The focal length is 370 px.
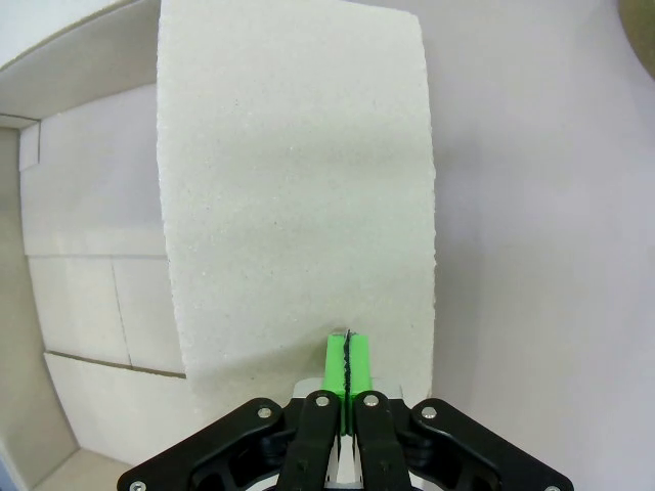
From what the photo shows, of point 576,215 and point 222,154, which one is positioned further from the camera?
point 576,215

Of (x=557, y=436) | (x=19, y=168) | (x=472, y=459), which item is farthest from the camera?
(x=19, y=168)

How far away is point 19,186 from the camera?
260mm

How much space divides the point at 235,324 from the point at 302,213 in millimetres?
49

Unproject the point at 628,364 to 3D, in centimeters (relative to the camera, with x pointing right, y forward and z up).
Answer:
(22.8, 20.7, -8.3)

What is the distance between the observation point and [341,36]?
0.126 metres

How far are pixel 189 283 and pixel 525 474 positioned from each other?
12.3 cm

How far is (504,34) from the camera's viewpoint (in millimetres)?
185

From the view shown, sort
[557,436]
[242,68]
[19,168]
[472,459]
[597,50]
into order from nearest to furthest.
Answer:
[472,459]
[242,68]
[597,50]
[557,436]
[19,168]

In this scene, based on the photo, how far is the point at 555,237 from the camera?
20.4 centimetres

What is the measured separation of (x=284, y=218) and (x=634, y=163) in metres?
0.234

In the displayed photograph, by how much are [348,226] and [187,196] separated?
60 mm

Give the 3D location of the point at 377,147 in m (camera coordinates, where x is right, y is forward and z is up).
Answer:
(0.018, 0.136, 0.041)

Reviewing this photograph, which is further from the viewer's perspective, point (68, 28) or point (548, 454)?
point (548, 454)

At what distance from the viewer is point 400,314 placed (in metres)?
0.149

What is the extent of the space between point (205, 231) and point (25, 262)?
284 mm

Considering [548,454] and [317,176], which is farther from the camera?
[548,454]

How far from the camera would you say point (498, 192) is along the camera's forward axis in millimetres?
205

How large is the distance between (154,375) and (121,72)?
0.746 feet

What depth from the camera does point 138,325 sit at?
26.0 cm

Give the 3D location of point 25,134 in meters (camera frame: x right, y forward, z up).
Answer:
(-0.286, 0.250, 0.114)

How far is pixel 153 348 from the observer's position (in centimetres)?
26.2

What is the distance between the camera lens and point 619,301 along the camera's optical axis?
20.2 centimetres
